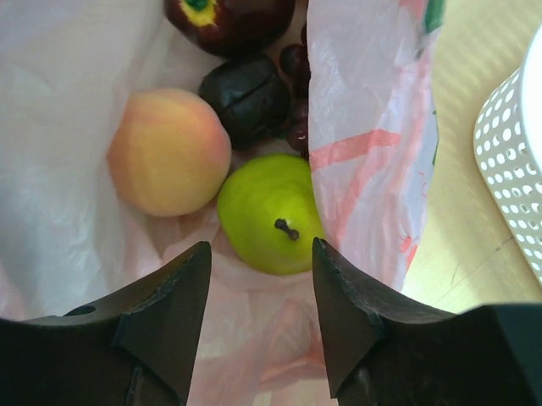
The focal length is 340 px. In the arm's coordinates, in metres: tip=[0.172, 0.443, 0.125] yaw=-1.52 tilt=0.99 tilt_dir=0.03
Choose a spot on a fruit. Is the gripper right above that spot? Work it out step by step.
Fruit: pixel (168, 152)
Where the gripper would land: (262, 245)
Gap right in the picture ≈ -0.049 m
Gap up in the picture ≈ 0.051 m
Picture right, in the arm's axes = (cos(yaw), sin(yaw)) = (cos(-1.52), sin(-1.52)) = (0.051, -0.999)
Picture up, in the arm's axes = (-sin(yaw), cos(yaw)) = (0.999, 0.051)
Move = gap right * picture right + gap up * picture up = -0.049 * (0.051, -0.999) + 0.051 * (0.999, 0.051) = (0.048, 0.052) m
Target = tip + move = (0.172, 0.443) + (0.048, 0.052) = (0.220, 0.495) m
Distance to move = sqrt(0.048^2 + 0.052^2) = 0.071 m
Lined up (within 0.02 m)? 0.071 >= 0.02, so no
